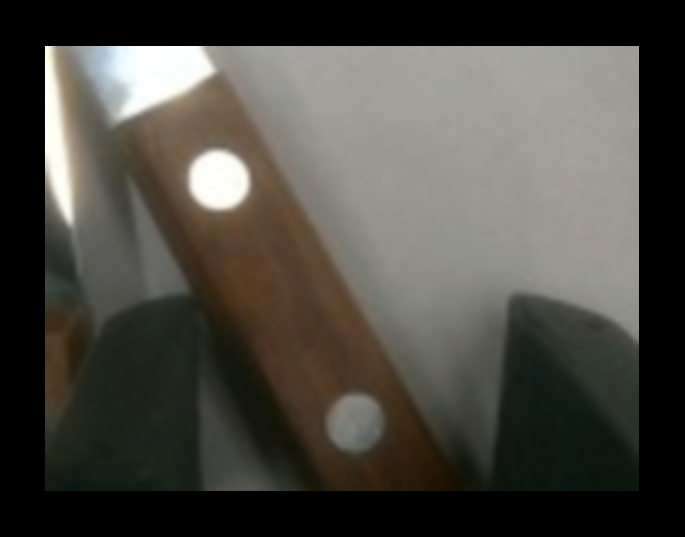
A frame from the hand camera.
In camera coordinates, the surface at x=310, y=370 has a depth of 10 cm.
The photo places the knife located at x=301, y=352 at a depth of 10 cm.
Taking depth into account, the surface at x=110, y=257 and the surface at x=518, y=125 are 5 cm apart.
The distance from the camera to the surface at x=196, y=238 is 10 cm.
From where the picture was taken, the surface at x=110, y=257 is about 11 cm away.
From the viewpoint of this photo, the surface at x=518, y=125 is 11 cm away.
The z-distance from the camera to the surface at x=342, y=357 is 10 cm.
